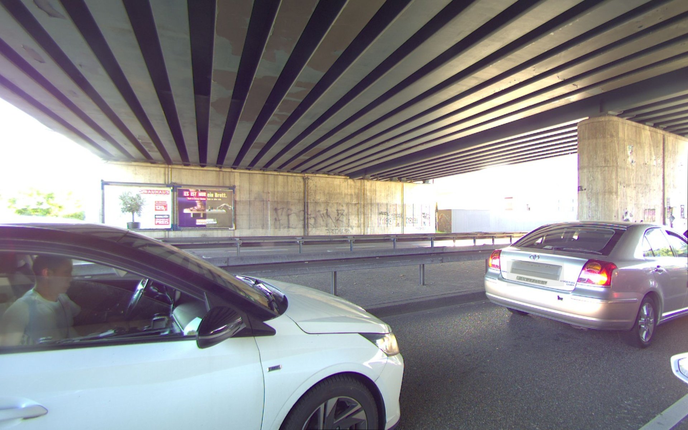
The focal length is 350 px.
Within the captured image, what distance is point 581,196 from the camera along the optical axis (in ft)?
41.0

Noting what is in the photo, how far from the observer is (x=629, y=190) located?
12.8 m

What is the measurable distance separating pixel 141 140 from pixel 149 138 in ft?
6.92

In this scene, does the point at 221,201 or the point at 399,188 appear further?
the point at 399,188

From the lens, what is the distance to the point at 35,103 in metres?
12.9

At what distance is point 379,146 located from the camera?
19.0 m

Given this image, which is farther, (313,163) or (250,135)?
(313,163)

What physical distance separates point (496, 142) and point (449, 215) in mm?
18728

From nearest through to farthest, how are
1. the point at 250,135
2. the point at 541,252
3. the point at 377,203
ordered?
1. the point at 541,252
2. the point at 250,135
3. the point at 377,203

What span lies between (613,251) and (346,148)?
16580mm

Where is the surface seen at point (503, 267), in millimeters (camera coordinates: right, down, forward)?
(2109, 646, 4728)

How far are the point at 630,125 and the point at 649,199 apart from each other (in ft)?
9.82

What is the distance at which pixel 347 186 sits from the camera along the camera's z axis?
29553 millimetres

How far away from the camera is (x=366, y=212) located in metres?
30.6

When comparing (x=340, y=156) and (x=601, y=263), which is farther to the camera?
(x=340, y=156)

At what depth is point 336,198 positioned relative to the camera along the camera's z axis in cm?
2904

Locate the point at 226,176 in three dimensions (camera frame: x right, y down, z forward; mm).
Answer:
(-8373, -2739, 24580)

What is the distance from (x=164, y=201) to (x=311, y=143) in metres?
10.5

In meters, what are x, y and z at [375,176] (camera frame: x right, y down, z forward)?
(2.65, -3.60, 32.43)

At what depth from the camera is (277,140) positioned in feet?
57.5

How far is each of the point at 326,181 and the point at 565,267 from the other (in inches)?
984

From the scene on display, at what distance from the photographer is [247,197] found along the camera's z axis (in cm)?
2533

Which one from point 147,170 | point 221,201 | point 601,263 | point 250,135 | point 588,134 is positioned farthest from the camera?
point 221,201
